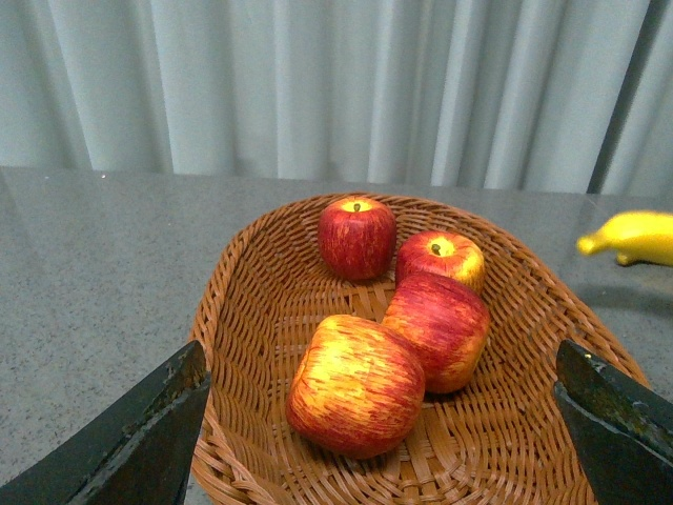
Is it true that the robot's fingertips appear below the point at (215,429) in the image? No.
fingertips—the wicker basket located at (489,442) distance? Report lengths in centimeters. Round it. The straight-line distance between the gripper tips and the wicker basket located at (489,442) is 18 centimeters.
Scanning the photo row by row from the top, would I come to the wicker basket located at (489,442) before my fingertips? No.
